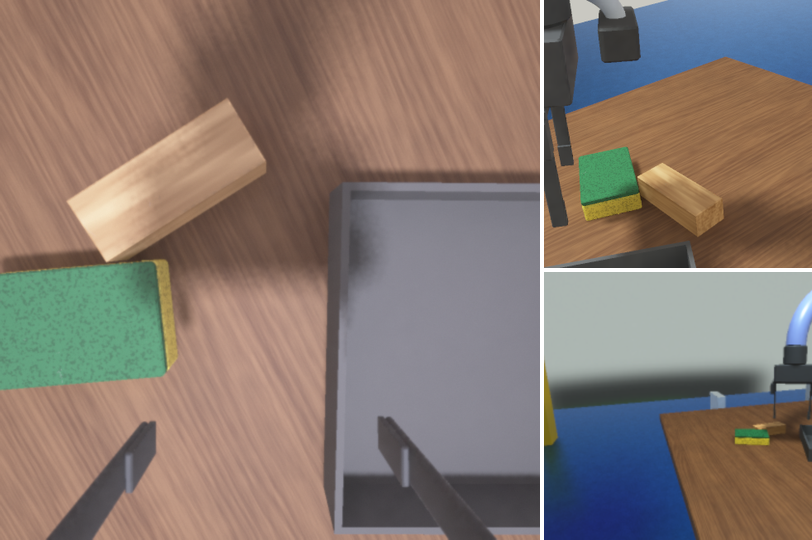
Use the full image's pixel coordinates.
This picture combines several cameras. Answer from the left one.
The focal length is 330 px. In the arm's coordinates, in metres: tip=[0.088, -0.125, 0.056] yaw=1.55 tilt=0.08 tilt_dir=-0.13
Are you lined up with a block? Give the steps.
Block: pixel (169, 183)
Spot straight below the gripper: (267, 357)
Error right in the image: about -0.048 m
Error up in the image: about 0.099 m
Image right, in the arm's axes = (cos(yaw), sin(yaw)) = (cos(1.55), sin(1.55)) = (0.021, 1.000)
Image up, in the arm's axes = (-sin(yaw), cos(yaw)) = (-1.000, 0.021)
Move = error right * image right + error up * image up = -0.048 * (0.021, 1.000) + 0.099 * (-1.000, 0.021) = (-0.100, -0.046) m
New position = tip + move = (0.088, -0.125) + (-0.100, -0.046) = (-0.012, -0.171) m
Distance to move = sqrt((-0.100)^2 + (-0.046)^2) = 0.110 m
Lined up (within 0.02 m)? 0.110 >= 0.02, so no
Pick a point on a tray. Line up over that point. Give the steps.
Tray: pixel (433, 350)
Spot straight below the gripper: (267, 357)
Error right in the image: about 0.100 m
Error up in the image: about 0.003 m
Image right, in the arm's axes = (cos(yaw), sin(yaw)) = (cos(1.55), sin(1.55)) = (0.021, 1.000)
Image up, in the arm's axes = (-sin(yaw), cos(yaw)) = (-1.000, 0.021)
Move = error right * image right + error up * image up = 0.100 * (0.021, 1.000) + 0.003 * (-1.000, 0.021) = (-0.001, 0.100) m
New position = tip + move = (0.088, -0.125) + (-0.001, 0.100) = (0.087, -0.025) m
Distance to move = sqrt((-0.001)^2 + 0.100^2) = 0.100 m
Already lined up (within 0.02 m)? 0.100 >= 0.02, so no
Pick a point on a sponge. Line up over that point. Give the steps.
Sponge: pixel (86, 324)
Spot straight below the gripper: (267, 357)
Error right in the image: about -0.095 m
Error up in the image: about 0.028 m
Image right, in the arm's axes = (cos(yaw), sin(yaw)) = (cos(1.55), sin(1.55)) = (0.021, 1.000)
Image up, in the arm's axes = (-sin(yaw), cos(yaw)) = (-1.000, 0.021)
Move = error right * image right + error up * image up = -0.095 * (0.021, 1.000) + 0.028 * (-1.000, 0.021) = (-0.030, -0.094) m
New position = tip + move = (0.088, -0.125) + (-0.030, -0.094) = (0.058, -0.219) m
Distance to move = sqrt((-0.030)^2 + (-0.094)^2) = 0.099 m
Already lined up (within 0.02 m)? 0.099 >= 0.02, so no
